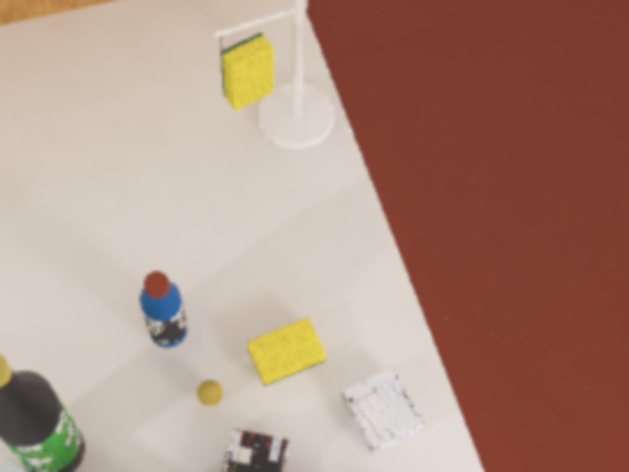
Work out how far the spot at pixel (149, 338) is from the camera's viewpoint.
4.1ft
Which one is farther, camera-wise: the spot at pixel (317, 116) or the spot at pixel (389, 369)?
the spot at pixel (317, 116)
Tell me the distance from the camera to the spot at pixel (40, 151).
4.5ft
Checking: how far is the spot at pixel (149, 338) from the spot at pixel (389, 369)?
1.0ft
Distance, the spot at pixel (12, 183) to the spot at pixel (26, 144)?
0.2ft
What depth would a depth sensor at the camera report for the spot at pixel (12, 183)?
4.5ft
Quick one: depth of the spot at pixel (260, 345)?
4.0ft
